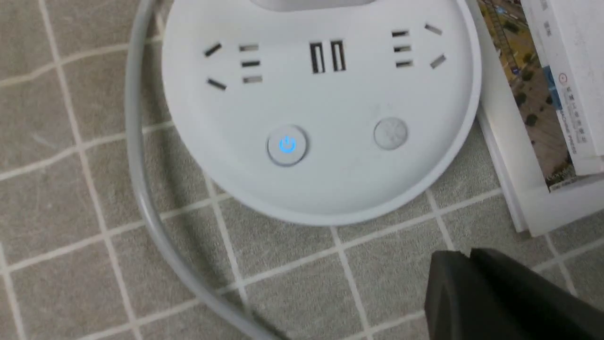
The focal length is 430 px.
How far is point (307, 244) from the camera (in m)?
0.19
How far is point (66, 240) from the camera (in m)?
0.19
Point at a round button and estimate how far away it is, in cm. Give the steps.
Location: (286, 144)
Edges: (286, 125), (286, 165)
Size in the image = 165 − 125 = 40 px
Actual size ≈ 1.6 cm
Depth = focal length × actual size / size in the image = 430 × 1.6 / 40 = 17.2 cm
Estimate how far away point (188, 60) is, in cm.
16.9
